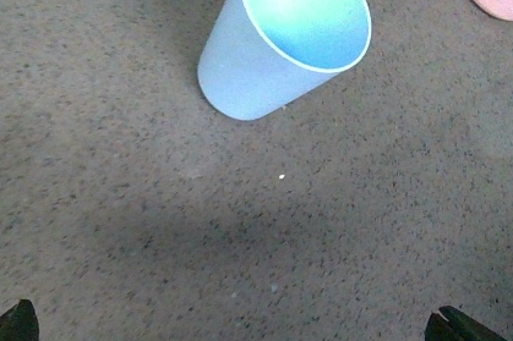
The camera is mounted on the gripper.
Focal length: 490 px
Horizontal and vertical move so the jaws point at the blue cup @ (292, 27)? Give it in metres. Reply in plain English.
Relative to where the gripper currently aims, the blue cup @ (292, 27) lies 0.056 m right and 0.023 m up.

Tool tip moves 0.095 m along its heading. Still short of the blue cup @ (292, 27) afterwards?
yes

